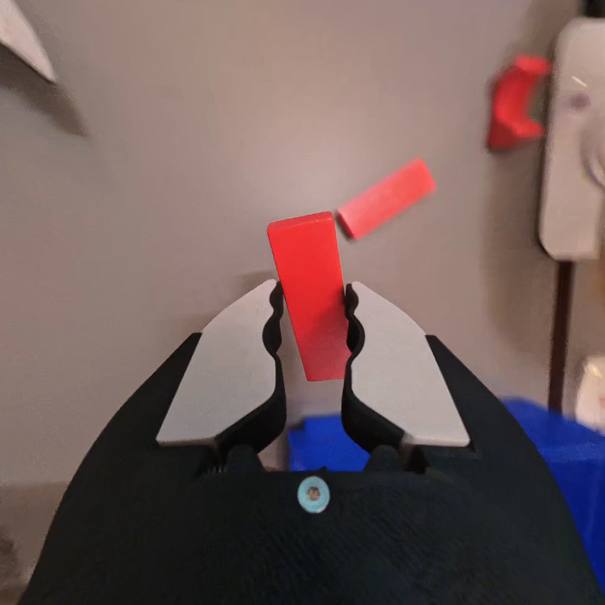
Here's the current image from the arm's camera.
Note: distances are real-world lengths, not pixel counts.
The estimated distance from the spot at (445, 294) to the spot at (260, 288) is 238 mm.
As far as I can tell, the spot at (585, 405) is 330 mm from the camera.
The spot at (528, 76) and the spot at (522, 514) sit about 341 mm from each other.
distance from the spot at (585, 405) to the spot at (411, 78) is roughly 426 mm
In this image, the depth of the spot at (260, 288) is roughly 119 mm.
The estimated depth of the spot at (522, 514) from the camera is 49 mm.
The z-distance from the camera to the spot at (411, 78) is 247 mm.
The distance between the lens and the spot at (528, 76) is 235 mm.
